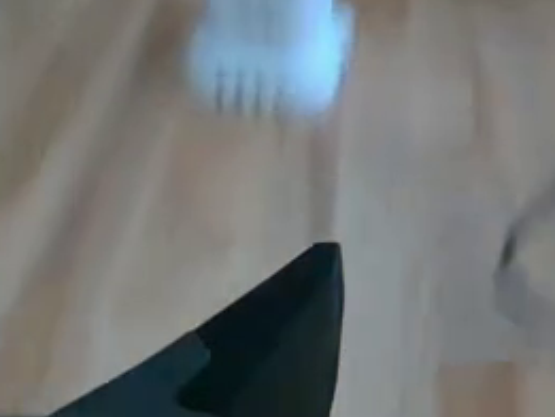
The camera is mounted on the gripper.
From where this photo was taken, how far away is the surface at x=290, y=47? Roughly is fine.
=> About 37 cm.
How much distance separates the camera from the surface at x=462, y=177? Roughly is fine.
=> About 35 cm.
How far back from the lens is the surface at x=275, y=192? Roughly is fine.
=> About 35 cm.
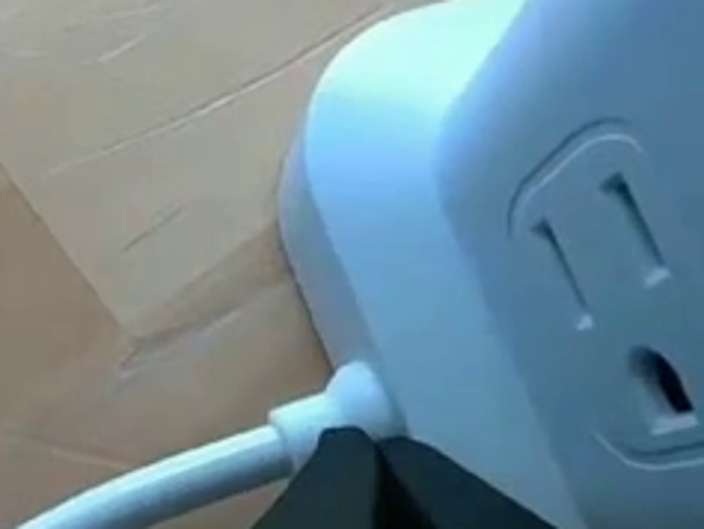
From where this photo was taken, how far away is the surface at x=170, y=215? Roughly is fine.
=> About 12 cm.
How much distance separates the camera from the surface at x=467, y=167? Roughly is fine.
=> About 11 cm.
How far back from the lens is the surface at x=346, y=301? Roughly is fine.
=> About 11 cm.
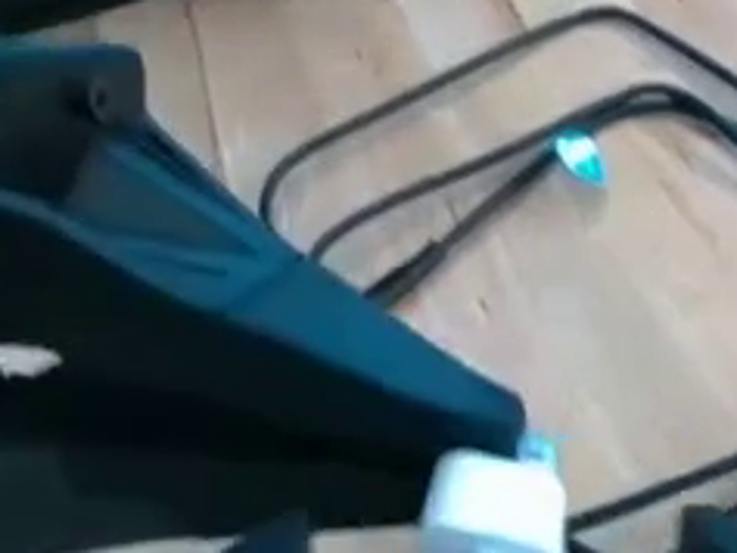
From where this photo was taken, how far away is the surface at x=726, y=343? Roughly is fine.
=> About 29 cm.
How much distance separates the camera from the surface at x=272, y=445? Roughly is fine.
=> About 12 cm.
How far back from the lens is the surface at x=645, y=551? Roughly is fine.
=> About 25 cm.
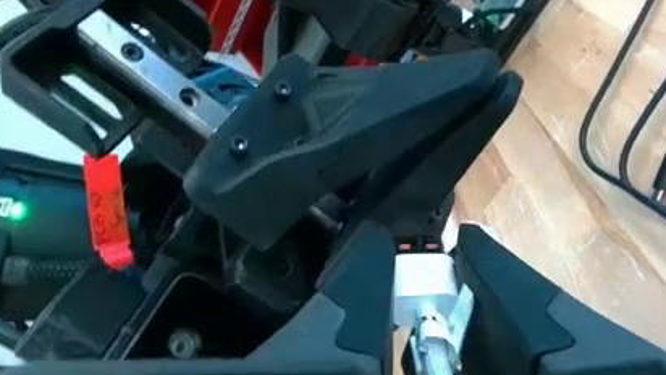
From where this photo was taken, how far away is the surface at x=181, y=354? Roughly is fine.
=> About 15 cm.
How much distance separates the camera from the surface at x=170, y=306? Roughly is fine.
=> About 15 cm.
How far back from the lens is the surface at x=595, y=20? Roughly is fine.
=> About 38 cm.
